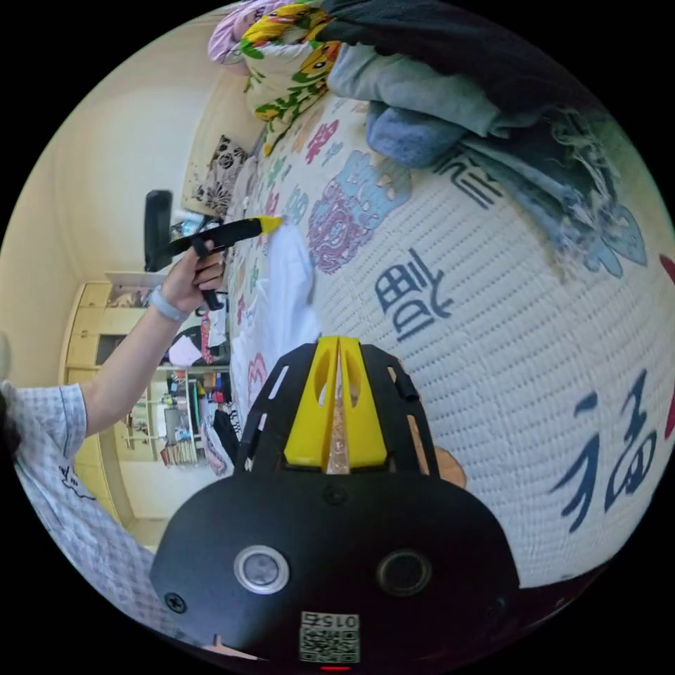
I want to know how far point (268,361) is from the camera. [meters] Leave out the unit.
0.485
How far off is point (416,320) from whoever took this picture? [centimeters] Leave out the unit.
17.1
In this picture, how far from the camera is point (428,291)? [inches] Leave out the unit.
6.4
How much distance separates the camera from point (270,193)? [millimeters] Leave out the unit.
606
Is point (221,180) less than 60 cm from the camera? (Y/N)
N
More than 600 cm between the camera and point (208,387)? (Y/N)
N
